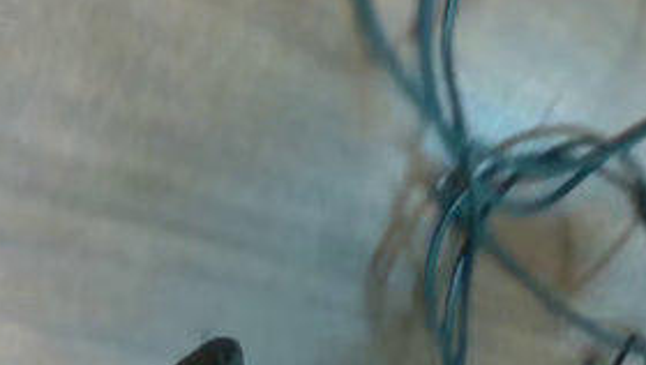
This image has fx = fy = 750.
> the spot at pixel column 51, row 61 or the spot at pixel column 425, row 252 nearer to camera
the spot at pixel column 51, row 61
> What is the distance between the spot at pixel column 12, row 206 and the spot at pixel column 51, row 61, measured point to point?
3.9 cm
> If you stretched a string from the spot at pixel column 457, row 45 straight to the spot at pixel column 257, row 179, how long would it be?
8.2 cm
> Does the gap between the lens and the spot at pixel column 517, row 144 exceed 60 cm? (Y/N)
N
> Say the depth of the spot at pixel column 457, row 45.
25.4 cm
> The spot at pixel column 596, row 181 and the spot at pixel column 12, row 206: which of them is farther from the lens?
the spot at pixel column 596, row 181
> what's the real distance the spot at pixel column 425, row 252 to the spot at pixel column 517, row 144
5.5 cm
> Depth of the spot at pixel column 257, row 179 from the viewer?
23.7 cm
